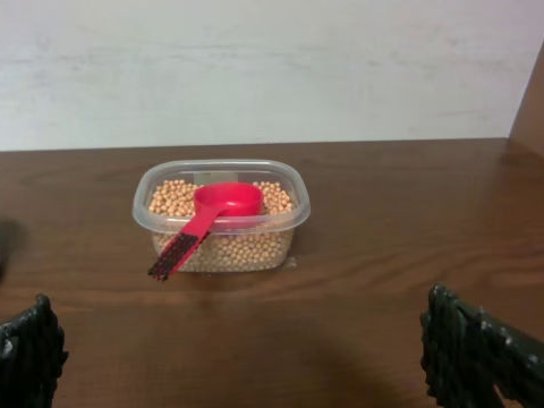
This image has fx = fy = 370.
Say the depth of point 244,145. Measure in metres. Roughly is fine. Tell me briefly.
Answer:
Somewhere near 0.61 m.
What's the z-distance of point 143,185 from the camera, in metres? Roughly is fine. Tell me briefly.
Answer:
It's about 0.34 m away.
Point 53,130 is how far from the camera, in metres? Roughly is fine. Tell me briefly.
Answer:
Somewhere near 0.54 m.
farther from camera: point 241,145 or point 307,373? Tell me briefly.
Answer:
Point 241,145 sits farther back.
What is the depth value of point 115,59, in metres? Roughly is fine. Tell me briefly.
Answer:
The camera is 0.51 m from point 115,59.
